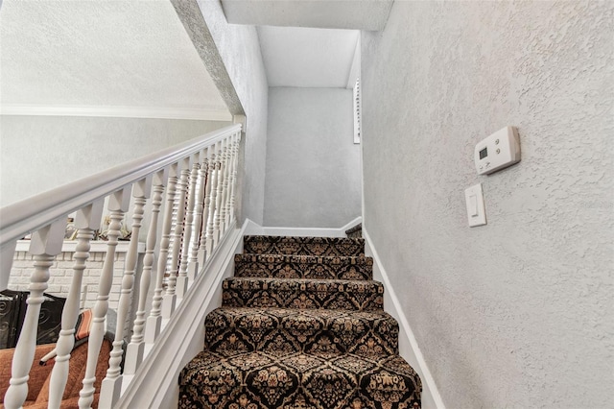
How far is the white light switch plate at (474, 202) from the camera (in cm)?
85.2
